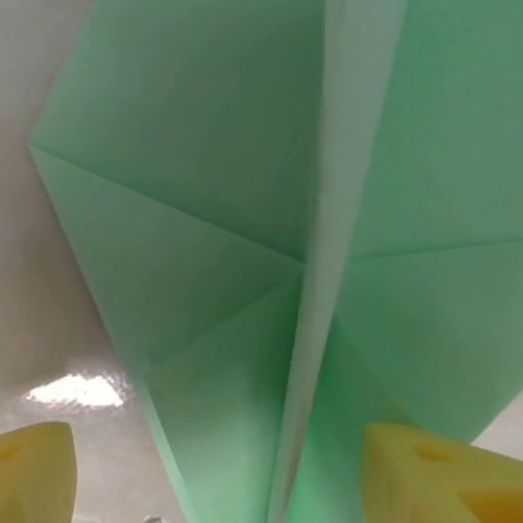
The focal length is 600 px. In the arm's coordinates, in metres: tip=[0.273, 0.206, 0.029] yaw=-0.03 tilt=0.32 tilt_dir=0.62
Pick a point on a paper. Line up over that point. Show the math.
Paper: at (352, 130)
Where the gripper would land: (194, 393)
Offset right in the image: about 0.029 m
Offset up in the image: about 0.047 m
Image right, in the arm's axes = (cos(yaw), sin(yaw)) = (cos(-0.03), sin(-0.03)) = (1.000, -0.030)
Image up, in the arm's axes = (-sin(yaw), cos(yaw)) = (0.030, 1.000)
Move = offset right * image right + offset up * image up = 0.029 * (1.000, -0.030) + 0.047 * (0.030, 1.000) = (0.030, 0.046) m
Goal = tip + move = (0.273, 0.206) + (0.030, 0.046) = (0.303, 0.252) m
Distance to move = sqrt(0.030^2 + 0.046^2) = 0.055 m
Lined up to begin with (within 0.02 m)? 0.055 >= 0.02, so no
